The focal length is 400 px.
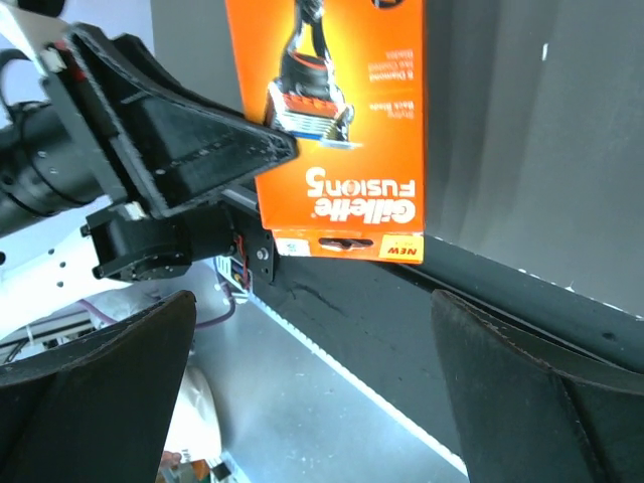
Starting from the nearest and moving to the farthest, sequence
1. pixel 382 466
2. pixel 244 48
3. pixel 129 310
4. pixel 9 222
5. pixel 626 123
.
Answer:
pixel 626 123 < pixel 244 48 < pixel 9 222 < pixel 382 466 < pixel 129 310

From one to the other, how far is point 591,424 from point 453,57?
8.95 inches

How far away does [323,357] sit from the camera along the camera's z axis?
396mm

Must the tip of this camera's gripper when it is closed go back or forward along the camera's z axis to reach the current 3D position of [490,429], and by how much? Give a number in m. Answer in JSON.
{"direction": "back", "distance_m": 0.050}

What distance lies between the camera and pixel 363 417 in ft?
1.198

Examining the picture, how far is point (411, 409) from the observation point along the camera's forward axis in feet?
1.033

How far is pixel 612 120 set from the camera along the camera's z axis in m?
0.185

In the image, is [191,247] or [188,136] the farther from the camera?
[191,247]

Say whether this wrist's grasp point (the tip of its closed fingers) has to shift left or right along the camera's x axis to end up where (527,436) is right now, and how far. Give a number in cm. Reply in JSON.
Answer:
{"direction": "right", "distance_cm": 4.7}

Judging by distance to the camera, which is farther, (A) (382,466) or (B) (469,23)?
(A) (382,466)

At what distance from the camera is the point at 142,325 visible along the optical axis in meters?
0.105

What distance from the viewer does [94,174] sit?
0.220 metres

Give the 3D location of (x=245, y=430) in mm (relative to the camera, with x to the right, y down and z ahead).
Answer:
(-115, 277, 586)

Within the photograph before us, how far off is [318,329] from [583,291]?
0.239 m

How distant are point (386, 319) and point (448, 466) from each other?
0.119 meters

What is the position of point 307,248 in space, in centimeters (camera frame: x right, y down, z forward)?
(-0.9, 0.2, 25.9)

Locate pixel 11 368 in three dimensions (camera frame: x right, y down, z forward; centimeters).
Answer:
(-6.1, 2.4, 7.7)

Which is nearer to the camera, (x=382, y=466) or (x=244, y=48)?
(x=244, y=48)

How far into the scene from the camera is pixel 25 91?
55.0 centimetres

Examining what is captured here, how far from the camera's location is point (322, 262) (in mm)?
372

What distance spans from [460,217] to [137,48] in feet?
0.730

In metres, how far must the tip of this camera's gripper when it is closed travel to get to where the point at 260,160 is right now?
0.108

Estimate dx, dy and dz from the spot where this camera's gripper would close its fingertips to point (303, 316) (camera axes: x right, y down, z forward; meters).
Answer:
(-0.015, 0.053, 0.257)

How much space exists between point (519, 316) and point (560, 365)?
19.4 centimetres

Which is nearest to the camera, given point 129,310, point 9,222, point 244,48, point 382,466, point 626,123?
point 626,123

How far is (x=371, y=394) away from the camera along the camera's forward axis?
13.77 inches

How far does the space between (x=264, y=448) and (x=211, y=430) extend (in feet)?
0.446
